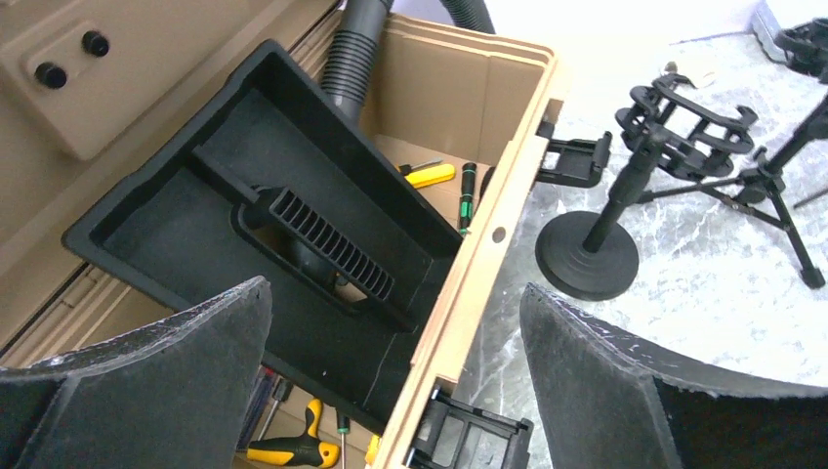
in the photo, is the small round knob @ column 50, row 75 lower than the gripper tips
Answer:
No.
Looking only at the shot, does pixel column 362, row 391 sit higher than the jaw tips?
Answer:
No.
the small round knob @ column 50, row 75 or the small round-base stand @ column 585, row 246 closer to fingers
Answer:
The answer is the small round knob.
